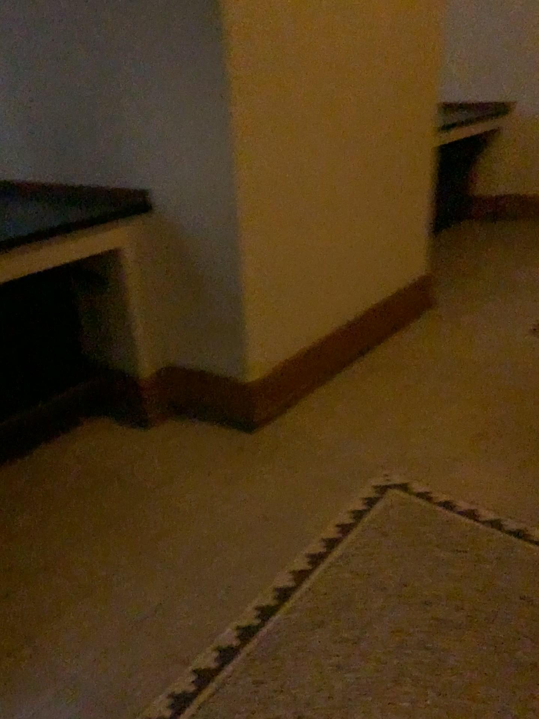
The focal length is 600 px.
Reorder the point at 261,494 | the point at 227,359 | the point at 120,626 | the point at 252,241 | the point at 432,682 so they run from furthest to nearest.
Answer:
the point at 227,359 > the point at 252,241 > the point at 261,494 > the point at 120,626 > the point at 432,682

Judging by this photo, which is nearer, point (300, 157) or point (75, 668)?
point (75, 668)

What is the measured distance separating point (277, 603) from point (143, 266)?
54.0 inches

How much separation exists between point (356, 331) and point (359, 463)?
0.95 metres

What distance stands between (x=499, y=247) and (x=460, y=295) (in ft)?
4.02

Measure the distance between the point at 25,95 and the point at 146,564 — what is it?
1852 millimetres

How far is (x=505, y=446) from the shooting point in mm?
2293

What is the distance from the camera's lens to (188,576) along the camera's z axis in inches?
70.4

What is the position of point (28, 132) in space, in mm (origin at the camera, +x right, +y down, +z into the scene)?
(-986, -901, 2463)

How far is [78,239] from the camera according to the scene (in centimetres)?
215

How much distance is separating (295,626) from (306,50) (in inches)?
76.9

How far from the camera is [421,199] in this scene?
11.0 feet

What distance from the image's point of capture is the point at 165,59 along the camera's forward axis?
2.01m

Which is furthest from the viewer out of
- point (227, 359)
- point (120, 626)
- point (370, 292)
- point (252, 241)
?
point (370, 292)

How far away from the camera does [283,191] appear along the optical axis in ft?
7.62

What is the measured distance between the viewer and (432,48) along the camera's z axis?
3.02m

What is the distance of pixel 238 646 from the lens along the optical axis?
156 cm

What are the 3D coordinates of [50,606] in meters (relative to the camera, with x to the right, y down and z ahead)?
(-0.62, 0.72, 1.71)

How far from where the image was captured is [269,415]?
254 cm

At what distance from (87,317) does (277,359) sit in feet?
2.68

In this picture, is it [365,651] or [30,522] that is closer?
[365,651]

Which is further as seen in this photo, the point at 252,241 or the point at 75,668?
the point at 252,241

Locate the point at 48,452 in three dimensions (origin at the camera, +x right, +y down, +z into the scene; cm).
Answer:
(-88, 40, 240)
